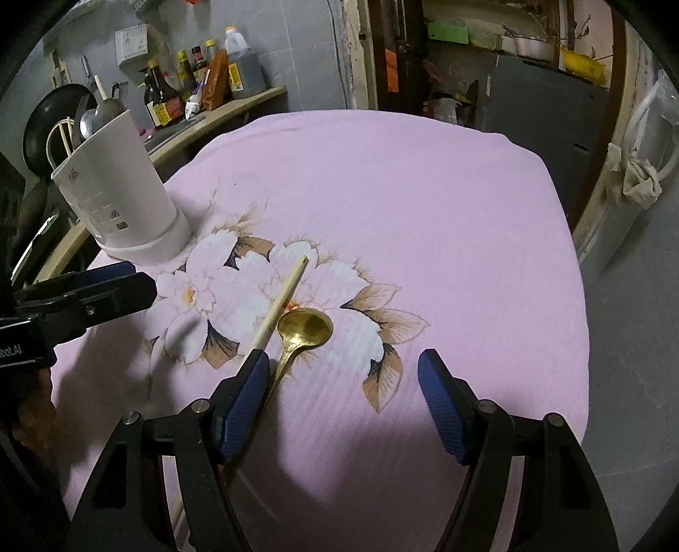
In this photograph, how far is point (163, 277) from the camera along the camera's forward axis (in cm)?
17.4

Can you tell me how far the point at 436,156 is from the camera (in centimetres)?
22.7

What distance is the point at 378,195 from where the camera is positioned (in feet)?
0.64

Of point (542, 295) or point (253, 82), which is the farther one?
point (253, 82)

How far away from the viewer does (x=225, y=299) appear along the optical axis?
149mm

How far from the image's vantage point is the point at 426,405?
105 millimetres

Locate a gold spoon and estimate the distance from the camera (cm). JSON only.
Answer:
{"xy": [304, 329], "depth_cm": 13.2}

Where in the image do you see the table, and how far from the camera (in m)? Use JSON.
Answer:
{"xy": [425, 191], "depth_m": 0.195}

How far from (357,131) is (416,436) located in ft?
0.98

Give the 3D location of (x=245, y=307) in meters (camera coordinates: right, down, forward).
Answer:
(-0.056, 0.012, 0.144)

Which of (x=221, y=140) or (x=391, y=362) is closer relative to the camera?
(x=391, y=362)

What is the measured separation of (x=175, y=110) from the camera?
55.9 cm

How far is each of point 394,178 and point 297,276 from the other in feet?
0.41

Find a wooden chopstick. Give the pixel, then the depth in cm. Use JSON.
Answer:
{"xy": [282, 304], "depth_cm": 14.6}

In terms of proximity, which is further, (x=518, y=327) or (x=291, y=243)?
(x=291, y=243)

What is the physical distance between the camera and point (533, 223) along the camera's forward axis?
6.59 inches

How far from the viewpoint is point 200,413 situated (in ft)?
0.22

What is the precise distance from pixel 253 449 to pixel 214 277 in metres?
0.11

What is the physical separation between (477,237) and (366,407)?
134 mm

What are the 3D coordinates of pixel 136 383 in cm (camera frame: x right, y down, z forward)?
(-12.8, 6.1, 11.8)
